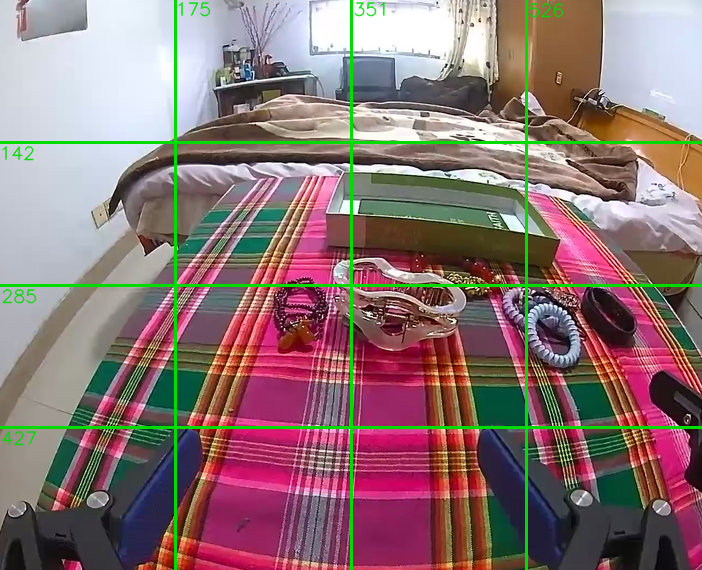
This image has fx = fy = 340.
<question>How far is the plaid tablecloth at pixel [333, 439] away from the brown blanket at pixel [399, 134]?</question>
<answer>105.5 cm</answer>
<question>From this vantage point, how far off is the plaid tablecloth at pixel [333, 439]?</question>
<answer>16.6 cm</answer>
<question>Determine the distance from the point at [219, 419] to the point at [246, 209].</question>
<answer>31.2 cm</answer>
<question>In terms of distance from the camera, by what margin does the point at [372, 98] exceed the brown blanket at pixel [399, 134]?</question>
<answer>141.5 cm</answer>
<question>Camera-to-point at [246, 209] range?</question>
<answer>42.2 cm</answer>
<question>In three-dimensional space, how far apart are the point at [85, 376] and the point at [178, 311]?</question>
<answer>91.3 cm</answer>
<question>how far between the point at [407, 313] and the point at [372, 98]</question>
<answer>272.6 cm</answer>
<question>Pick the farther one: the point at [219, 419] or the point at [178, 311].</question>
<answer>The point at [178, 311]</answer>
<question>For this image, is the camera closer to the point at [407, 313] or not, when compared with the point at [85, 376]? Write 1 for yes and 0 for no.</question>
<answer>1</answer>
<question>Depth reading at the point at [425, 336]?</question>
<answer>21.8 cm</answer>
